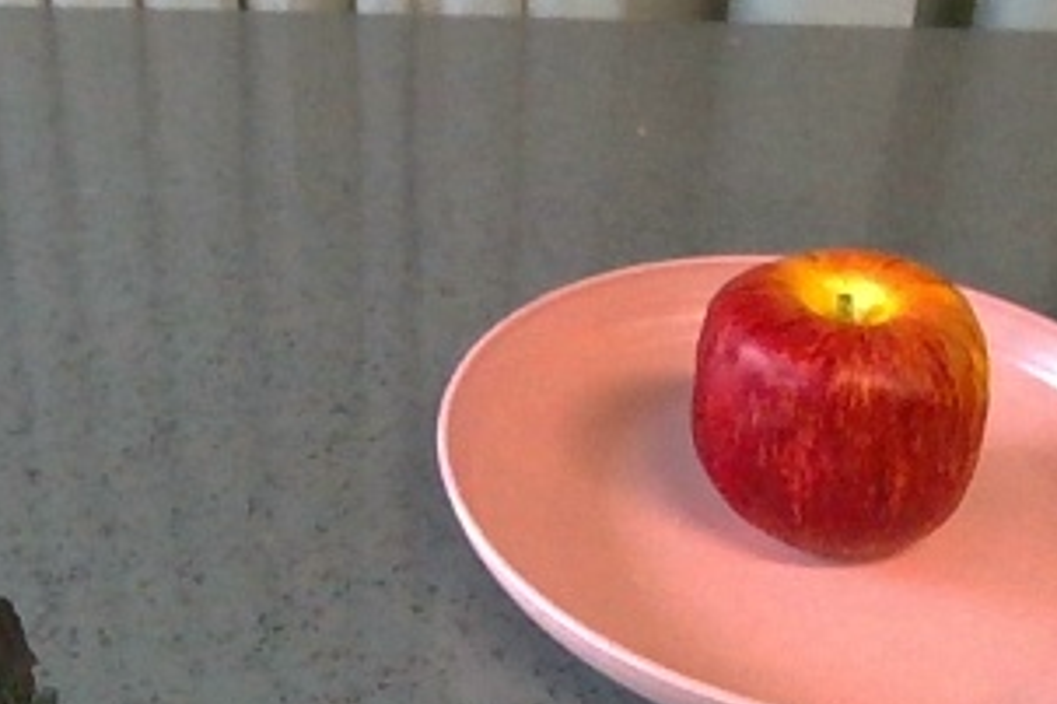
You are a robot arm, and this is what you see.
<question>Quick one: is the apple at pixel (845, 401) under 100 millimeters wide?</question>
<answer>yes</answer>
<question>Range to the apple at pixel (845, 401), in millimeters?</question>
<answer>301 millimeters, roughly.</answer>
